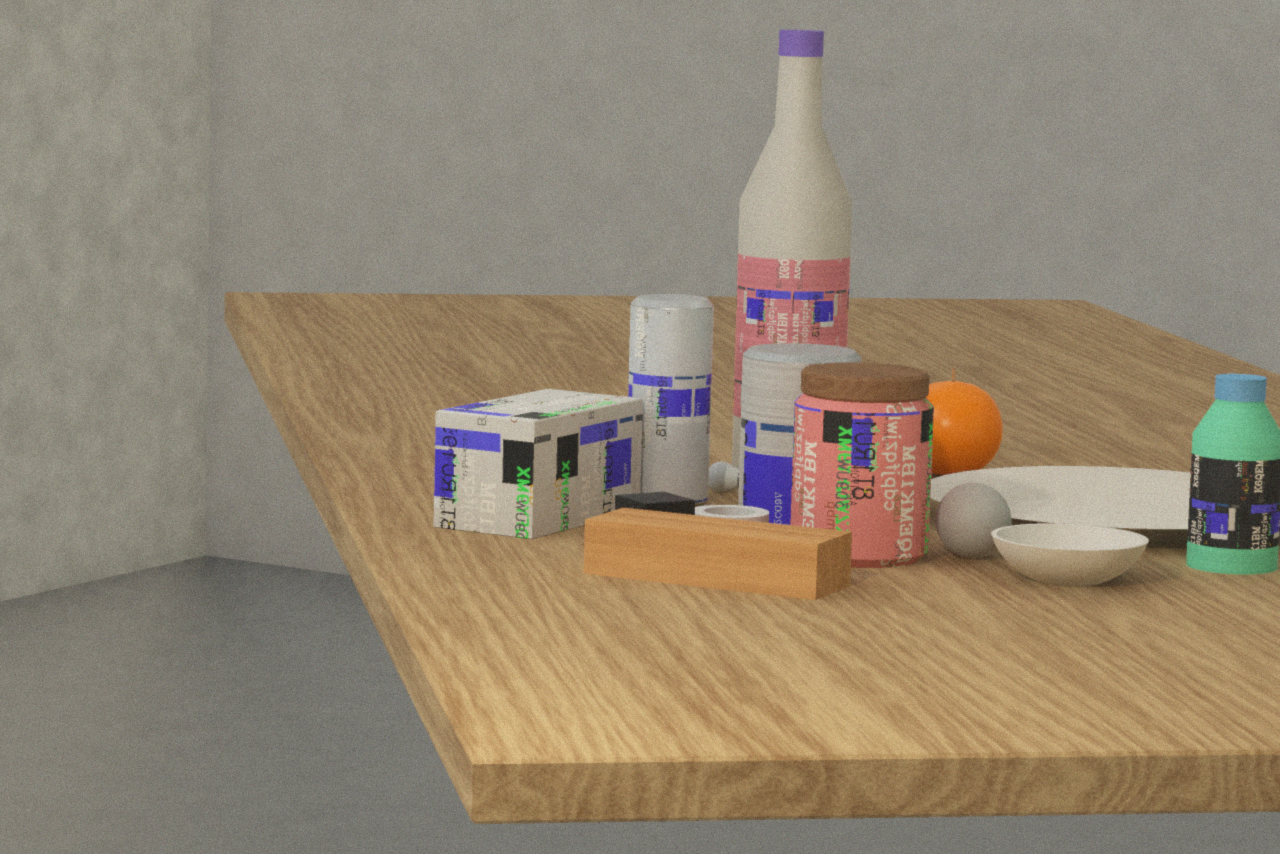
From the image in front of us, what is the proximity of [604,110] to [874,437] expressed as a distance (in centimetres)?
354.9

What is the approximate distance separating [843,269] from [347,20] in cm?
349.6

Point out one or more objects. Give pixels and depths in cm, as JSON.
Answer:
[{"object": "bottle", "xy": [1235, 482], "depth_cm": 216.5}]

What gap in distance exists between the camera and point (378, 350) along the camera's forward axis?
314.0 cm

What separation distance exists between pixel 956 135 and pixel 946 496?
320.7cm

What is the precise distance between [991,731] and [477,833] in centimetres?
266.0

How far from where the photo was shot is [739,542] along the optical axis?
6.794 ft

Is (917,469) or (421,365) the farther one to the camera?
(421,365)

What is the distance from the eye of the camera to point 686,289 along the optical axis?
5.61 meters

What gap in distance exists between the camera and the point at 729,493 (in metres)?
2.42

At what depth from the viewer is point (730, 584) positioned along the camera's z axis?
2.08 meters

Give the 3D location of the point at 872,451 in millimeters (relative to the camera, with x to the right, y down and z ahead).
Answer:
(135, 14, 2144)

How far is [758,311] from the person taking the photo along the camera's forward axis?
2.47m

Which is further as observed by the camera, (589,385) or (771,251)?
(589,385)

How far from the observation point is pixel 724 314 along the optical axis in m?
3.49

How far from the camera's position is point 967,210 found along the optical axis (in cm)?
536.0

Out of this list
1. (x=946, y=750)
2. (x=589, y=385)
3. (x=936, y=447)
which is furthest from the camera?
(x=589, y=385)

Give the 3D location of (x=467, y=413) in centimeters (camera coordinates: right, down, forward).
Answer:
(-10.5, -0.8, 223.8)
